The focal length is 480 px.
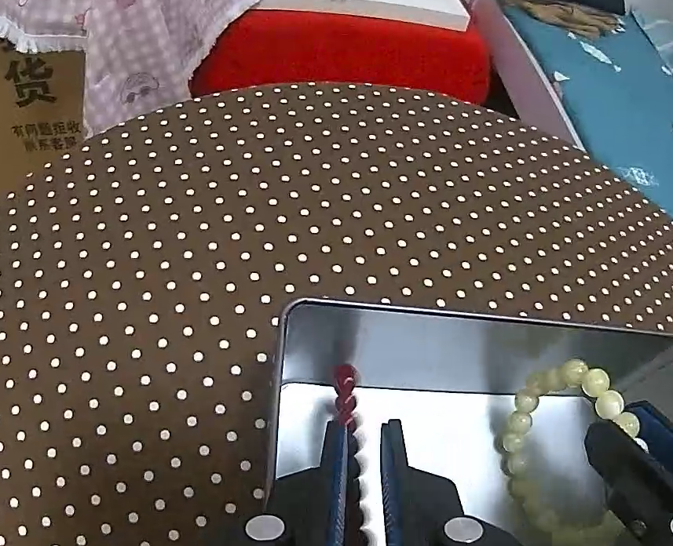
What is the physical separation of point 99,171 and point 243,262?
10.2cm

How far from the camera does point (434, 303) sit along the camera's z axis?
0.220m

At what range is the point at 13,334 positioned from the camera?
183mm

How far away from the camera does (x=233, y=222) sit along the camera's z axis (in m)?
0.230

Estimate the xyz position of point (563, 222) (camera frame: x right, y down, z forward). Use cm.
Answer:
(13.3, -3.2, 26.4)

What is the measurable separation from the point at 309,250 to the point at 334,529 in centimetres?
15.9

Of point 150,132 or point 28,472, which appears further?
point 150,132

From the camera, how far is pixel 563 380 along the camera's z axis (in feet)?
0.507

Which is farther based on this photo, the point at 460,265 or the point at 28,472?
the point at 460,265

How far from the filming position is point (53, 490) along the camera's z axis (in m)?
0.151

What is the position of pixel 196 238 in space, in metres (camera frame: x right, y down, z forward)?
(-0.066, -0.017, 0.222)

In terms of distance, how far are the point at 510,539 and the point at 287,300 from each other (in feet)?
0.503

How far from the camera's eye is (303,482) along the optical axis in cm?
9.3

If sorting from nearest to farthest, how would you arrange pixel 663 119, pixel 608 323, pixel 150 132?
pixel 608 323, pixel 150 132, pixel 663 119

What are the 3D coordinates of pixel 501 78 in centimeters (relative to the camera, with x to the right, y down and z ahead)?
(42.8, -52.5, 117.1)

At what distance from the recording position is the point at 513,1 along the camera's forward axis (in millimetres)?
1120

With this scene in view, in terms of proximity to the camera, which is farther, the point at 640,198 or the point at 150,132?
the point at 640,198

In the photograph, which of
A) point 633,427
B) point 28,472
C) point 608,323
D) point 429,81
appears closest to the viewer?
point 633,427

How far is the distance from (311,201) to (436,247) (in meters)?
0.066

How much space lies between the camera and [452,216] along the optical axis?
0.825 feet

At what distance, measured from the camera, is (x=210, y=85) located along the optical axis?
3.629ft

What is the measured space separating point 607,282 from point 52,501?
0.292 metres

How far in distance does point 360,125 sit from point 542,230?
0.402 ft
